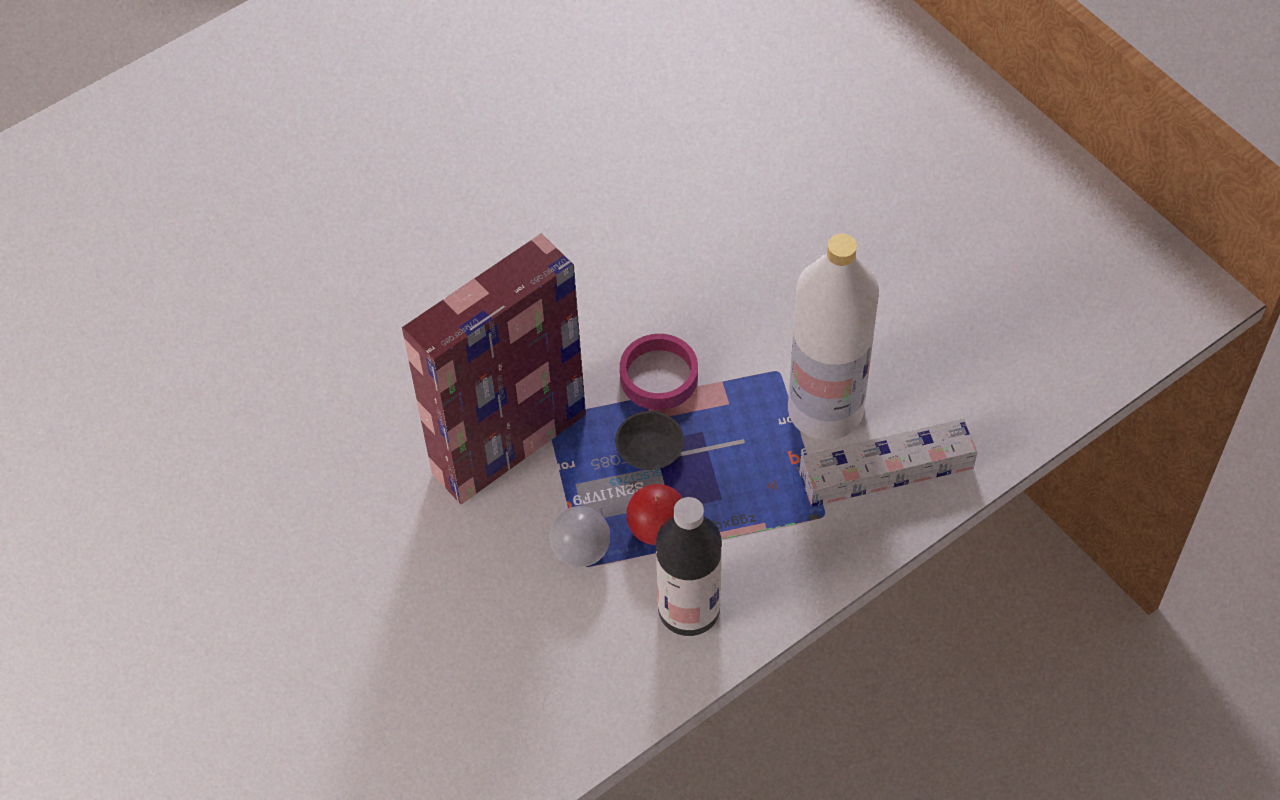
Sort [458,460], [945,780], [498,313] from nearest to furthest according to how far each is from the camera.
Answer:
[498,313]
[458,460]
[945,780]

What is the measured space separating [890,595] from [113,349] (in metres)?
1.273

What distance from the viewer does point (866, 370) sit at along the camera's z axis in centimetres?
228.8

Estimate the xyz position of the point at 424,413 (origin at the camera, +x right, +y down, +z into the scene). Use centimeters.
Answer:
(-23.3, 1.5, 223.2)

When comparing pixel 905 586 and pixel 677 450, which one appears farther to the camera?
pixel 905 586

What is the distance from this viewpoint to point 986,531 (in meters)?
3.205

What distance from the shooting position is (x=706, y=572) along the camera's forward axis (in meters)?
2.127

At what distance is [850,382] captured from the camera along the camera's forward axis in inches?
89.63

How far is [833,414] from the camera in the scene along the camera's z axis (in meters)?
2.324

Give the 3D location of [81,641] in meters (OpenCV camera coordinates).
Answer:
(-0.609, 0.263, 2.250)

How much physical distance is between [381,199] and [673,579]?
714 millimetres

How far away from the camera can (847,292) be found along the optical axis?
84.94 inches

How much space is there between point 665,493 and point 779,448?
0.564 ft

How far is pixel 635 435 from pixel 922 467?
32.9 centimetres

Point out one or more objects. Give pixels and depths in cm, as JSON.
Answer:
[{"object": "ball", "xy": [580, 536], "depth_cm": 223.6}]

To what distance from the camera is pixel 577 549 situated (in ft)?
7.343

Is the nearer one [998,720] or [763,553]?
[763,553]

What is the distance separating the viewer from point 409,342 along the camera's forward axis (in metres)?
2.120
